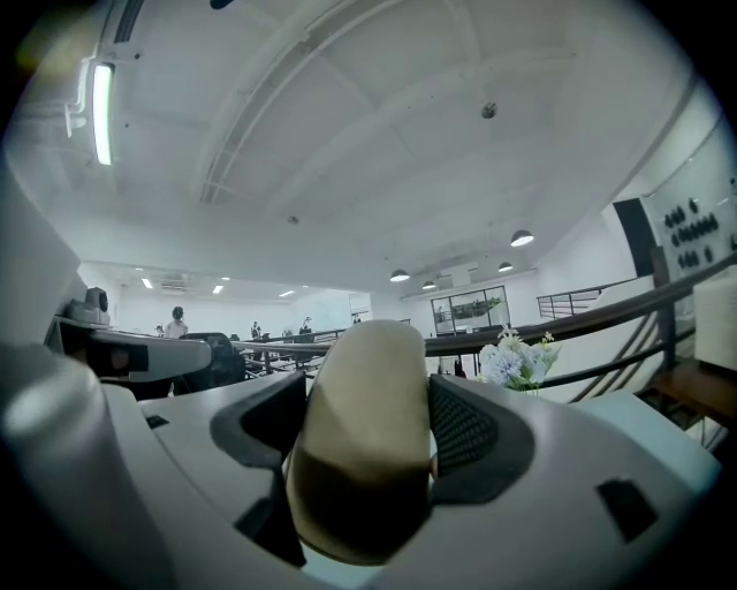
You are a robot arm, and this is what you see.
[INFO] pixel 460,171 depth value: 2.53 metres.
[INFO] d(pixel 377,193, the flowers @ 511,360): 3.44 metres.
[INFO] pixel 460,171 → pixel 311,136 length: 2.50 metres.
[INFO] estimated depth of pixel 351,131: 1.85 metres.
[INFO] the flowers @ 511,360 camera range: 0.25 metres.
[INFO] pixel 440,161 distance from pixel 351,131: 1.51 metres.
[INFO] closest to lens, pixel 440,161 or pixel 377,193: Pixel 440,161.
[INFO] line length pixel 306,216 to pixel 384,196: 1.64 metres.
